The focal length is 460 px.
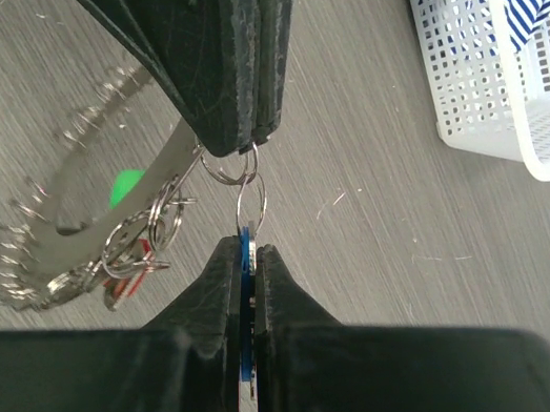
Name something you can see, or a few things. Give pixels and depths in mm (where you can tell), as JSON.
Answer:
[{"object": "blue key", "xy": [245, 303], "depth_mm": 97}, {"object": "keyring", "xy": [69, 180]}]

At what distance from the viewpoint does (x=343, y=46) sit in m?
0.39

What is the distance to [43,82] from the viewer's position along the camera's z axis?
26.2 cm

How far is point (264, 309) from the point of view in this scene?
8.9 centimetres

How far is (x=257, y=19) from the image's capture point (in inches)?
3.85

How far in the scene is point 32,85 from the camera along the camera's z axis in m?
0.26

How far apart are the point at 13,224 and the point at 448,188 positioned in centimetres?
39.7

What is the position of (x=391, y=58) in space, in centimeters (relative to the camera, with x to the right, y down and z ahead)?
(10.9, -13.9, 42.8)

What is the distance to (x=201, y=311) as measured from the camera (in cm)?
8.8

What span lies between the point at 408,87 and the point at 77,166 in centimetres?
31.4

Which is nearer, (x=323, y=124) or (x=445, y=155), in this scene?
(x=323, y=124)

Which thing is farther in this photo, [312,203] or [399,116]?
[399,116]

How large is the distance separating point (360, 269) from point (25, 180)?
274 mm

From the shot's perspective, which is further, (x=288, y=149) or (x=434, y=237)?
(x=434, y=237)

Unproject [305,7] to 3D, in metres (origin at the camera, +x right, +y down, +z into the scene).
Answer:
(0.025, -0.163, 0.371)

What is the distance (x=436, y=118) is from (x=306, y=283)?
0.738ft

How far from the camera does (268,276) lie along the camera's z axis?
109 millimetres

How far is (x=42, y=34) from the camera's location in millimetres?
261
